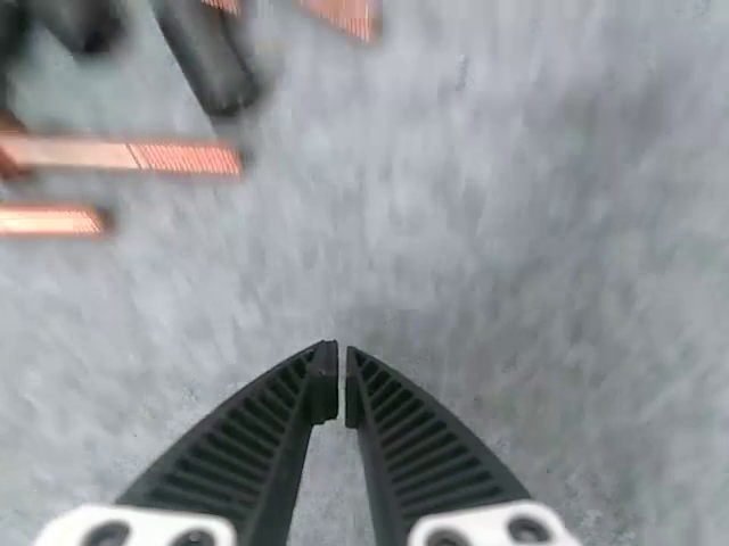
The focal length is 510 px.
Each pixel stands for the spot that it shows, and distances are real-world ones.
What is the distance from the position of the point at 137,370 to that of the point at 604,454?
13.6 cm

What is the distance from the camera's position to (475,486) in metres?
0.085

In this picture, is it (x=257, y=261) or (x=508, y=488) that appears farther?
(x=257, y=261)

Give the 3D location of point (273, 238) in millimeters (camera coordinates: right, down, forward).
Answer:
(-31, -11, 154)

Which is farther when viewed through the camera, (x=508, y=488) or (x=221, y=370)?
(x=221, y=370)

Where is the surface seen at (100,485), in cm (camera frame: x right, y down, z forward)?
(-7.7, 6.0, 14.5)

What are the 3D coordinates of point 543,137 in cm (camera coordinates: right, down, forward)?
(5.2, -4.2, 15.8)

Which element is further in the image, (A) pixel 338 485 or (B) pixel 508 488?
(A) pixel 338 485

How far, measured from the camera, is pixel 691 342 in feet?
0.496

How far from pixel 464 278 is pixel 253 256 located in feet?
0.208

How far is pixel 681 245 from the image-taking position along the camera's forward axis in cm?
15.5

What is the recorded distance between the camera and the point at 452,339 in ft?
0.495

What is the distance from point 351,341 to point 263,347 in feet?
0.084

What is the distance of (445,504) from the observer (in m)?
0.081

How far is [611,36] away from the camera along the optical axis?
0.530 ft

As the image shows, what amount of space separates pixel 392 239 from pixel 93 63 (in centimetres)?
10.8

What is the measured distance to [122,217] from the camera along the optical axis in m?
0.155

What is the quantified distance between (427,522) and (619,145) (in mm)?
130

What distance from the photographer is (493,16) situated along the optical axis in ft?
0.532

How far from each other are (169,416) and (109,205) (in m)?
0.065

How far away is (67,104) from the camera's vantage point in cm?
15.9
